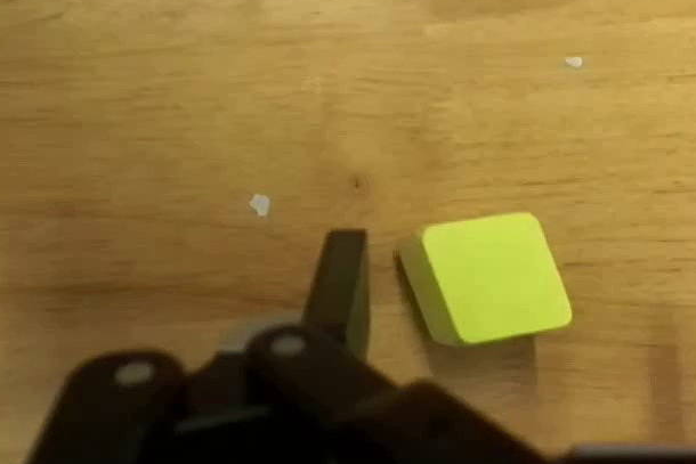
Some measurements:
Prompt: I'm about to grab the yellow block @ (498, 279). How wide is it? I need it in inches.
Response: 1.5 inches

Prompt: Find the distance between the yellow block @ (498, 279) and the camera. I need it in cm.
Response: 21.2 centimetres

